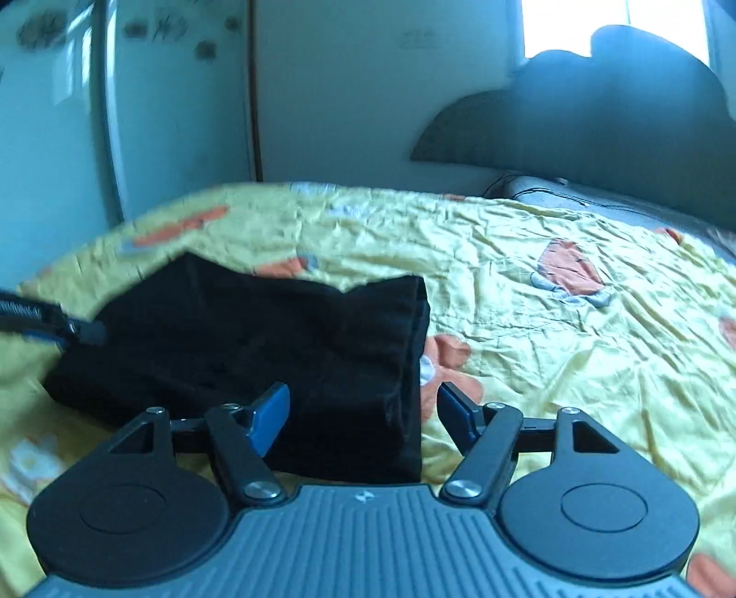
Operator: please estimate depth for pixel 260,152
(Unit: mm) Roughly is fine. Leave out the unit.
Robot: 1511
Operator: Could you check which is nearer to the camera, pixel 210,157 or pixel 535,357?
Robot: pixel 535,357
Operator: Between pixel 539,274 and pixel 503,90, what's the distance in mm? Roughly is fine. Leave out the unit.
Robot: 1119
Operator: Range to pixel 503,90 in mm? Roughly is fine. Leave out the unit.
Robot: 1058
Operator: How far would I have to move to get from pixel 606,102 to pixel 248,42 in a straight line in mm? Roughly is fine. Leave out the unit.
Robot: 1575
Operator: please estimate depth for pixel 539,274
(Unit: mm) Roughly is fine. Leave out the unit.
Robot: 358
